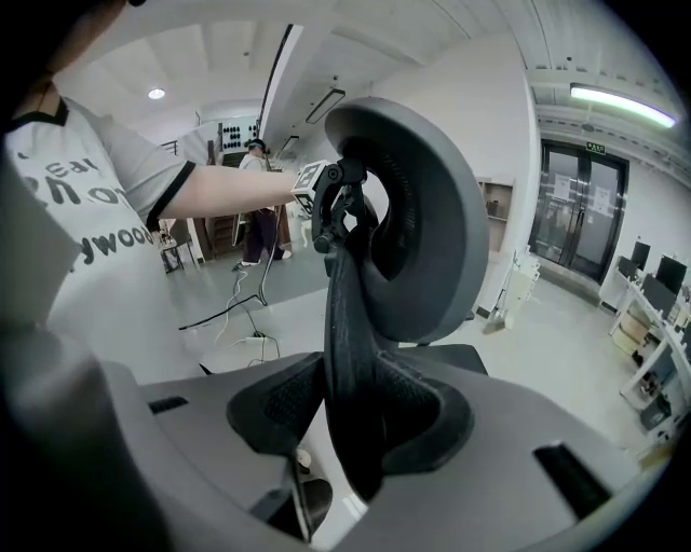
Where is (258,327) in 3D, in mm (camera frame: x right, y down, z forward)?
(-838, 496, 1372)

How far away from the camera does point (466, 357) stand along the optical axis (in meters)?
0.618

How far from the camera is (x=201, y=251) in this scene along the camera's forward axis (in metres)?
2.218

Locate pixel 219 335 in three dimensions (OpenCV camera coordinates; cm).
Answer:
(-117.9, 56.6, 121.6)

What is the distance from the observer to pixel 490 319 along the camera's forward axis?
1.374 meters

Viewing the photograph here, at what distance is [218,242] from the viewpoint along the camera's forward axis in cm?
264.8

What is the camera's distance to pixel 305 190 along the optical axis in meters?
0.256

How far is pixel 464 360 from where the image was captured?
0.605m

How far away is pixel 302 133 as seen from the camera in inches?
135.35

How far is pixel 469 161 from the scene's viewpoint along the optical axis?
1.161 m

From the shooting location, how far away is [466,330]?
1.325m

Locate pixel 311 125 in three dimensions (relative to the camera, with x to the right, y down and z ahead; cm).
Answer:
(-89.2, -358.8, 307.5)
